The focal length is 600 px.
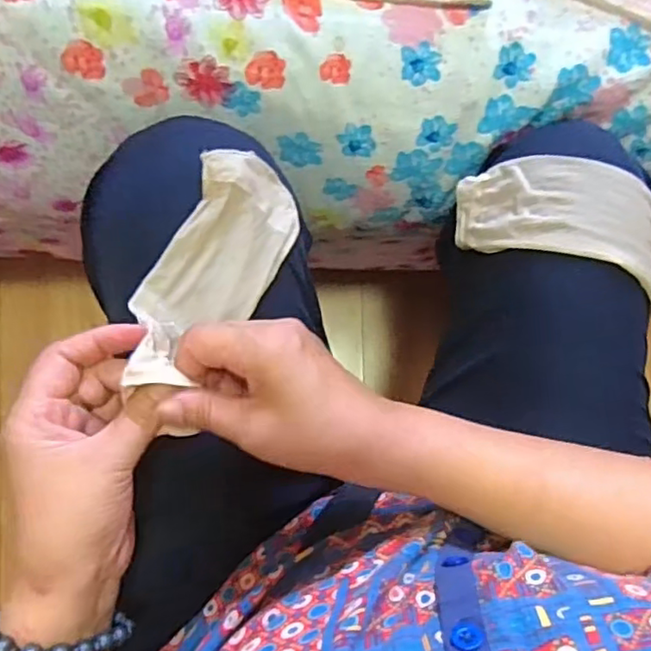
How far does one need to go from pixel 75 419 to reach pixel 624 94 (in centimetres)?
45.7

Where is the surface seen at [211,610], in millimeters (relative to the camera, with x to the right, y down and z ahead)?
(-68, 175, 360)

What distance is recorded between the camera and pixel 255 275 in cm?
39.1

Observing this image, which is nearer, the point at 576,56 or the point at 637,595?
the point at 637,595

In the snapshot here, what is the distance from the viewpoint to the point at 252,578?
365mm

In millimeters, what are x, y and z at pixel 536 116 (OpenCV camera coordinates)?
(171, -165, 487)

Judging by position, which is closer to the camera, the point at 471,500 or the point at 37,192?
the point at 471,500

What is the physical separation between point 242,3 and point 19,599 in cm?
39.6

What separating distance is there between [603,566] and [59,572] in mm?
271

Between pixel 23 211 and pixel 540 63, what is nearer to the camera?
pixel 540 63

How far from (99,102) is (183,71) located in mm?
69

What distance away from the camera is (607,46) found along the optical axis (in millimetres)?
461

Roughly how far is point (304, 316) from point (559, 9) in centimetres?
29.9

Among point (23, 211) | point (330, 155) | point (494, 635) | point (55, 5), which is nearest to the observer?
point (494, 635)

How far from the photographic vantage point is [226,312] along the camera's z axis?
38.4cm

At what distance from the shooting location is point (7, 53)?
0.460 metres

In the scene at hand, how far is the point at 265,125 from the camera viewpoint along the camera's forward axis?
0.496 m

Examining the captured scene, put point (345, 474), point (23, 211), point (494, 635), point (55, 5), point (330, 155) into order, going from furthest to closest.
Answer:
1. point (23, 211)
2. point (330, 155)
3. point (55, 5)
4. point (345, 474)
5. point (494, 635)

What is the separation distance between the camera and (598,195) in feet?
1.367

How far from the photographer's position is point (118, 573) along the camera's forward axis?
1.053ft

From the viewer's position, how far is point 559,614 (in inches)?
9.32

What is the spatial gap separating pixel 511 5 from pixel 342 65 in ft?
0.437

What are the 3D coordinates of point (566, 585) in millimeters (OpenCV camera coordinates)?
(110, 119, 254)
